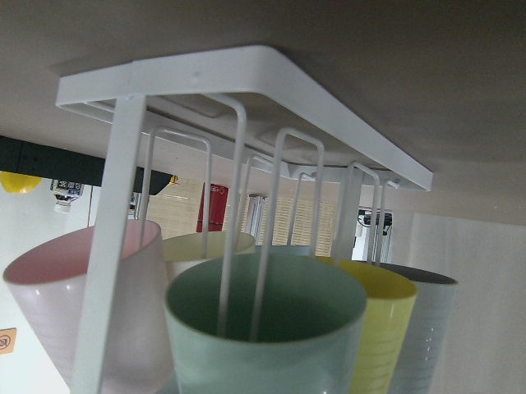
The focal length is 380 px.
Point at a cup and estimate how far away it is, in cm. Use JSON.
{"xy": [304, 350], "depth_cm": 12.4}
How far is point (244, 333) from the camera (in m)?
0.190
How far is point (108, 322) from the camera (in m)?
0.147
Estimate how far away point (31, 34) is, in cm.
13.8
